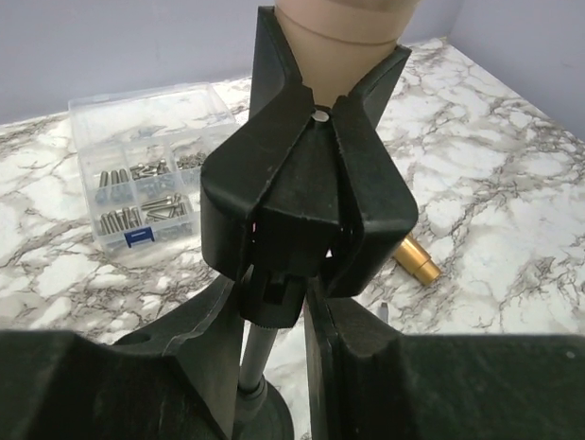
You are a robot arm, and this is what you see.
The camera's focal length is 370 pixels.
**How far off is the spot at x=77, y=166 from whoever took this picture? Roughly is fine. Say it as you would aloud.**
Forty-six centimetres

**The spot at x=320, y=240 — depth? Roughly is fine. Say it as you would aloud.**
Seven centimetres

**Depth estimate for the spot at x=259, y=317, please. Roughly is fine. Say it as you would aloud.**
Eleven centimetres

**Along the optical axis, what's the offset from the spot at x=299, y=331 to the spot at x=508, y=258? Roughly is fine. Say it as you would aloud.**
Ten centimetres

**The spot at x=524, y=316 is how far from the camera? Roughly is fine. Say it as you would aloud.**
Forty-three centimetres

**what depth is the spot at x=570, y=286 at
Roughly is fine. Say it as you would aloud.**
Forty-six centimetres

